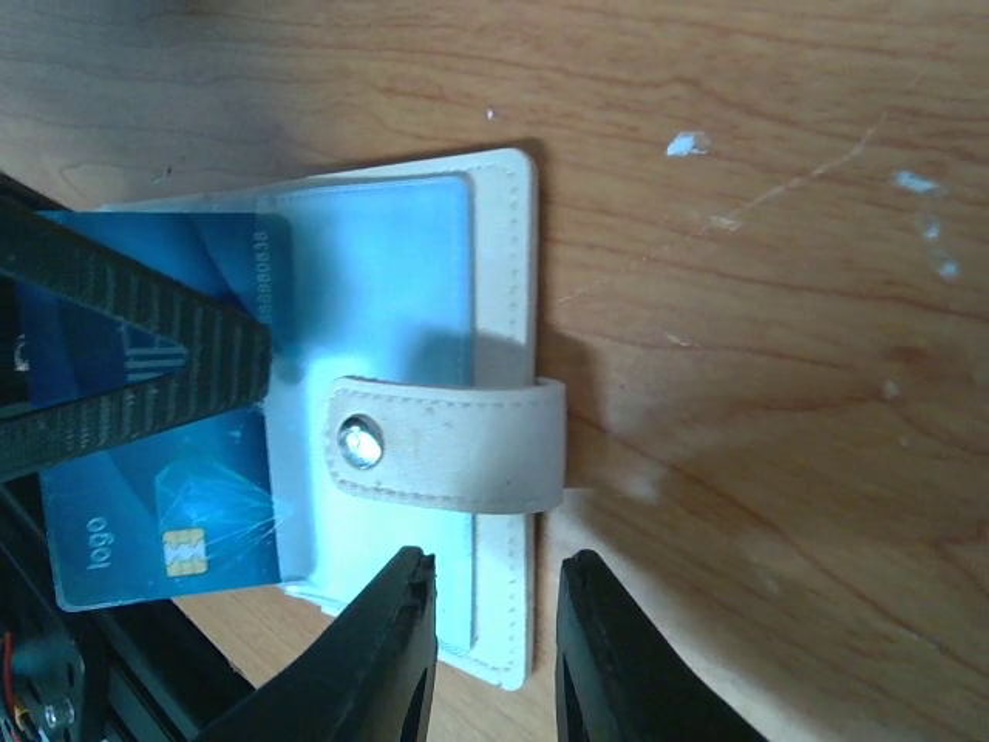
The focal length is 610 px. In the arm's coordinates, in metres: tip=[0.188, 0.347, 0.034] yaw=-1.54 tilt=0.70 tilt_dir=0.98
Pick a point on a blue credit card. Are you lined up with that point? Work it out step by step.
Blue credit card: at (166, 513)
Where the gripper would land, going straight down: (569, 531)
Offset right in the image: about -0.076 m
Offset up in the image: about 0.000 m
Image right, in the arm's axes = (cos(yaw), sin(yaw)) = (cos(-1.54), sin(-1.54)) = (0.031, -1.000)
Image up, in the arm's axes = (-sin(yaw), cos(yaw)) = (1.000, 0.031)
Move = offset right * image right + offset up * image up = -0.076 * (0.031, -1.000) + 0.000 * (1.000, 0.031) = (-0.002, 0.076) m
New position = tip + move = (0.188, 0.347) + (-0.002, 0.076) = (0.186, 0.423) m
Length of the move = sqrt((-0.002)^2 + 0.076^2) = 0.076 m
Lined up (within 0.02 m)? 0.076 >= 0.02, so no
